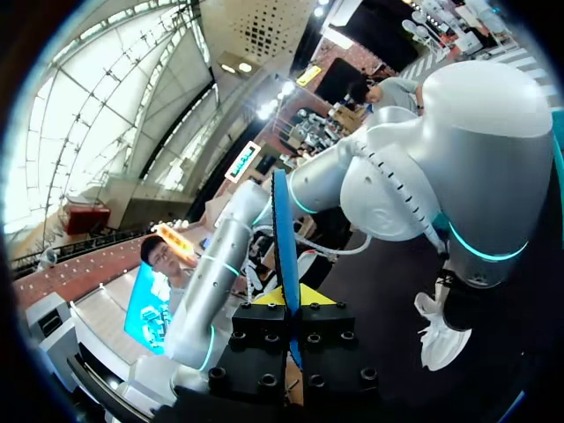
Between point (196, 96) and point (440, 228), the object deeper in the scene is point (196, 96).
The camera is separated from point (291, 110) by 5491 millimetres.
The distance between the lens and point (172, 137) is 4433 millimetres.
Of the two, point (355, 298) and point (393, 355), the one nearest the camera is point (393, 355).
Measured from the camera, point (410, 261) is 538 millimetres away.
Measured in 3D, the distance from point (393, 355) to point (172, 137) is 6396 millimetres.
